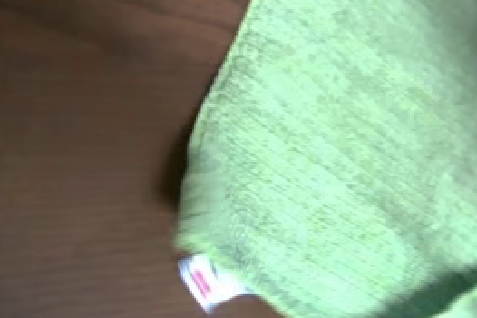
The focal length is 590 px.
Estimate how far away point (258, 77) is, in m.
0.276
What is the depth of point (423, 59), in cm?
33.8
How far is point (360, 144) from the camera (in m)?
0.310
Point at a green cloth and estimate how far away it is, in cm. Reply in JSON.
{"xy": [412, 133], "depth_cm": 33.1}
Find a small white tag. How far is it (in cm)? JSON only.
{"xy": [205, 282], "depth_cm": 25.6}
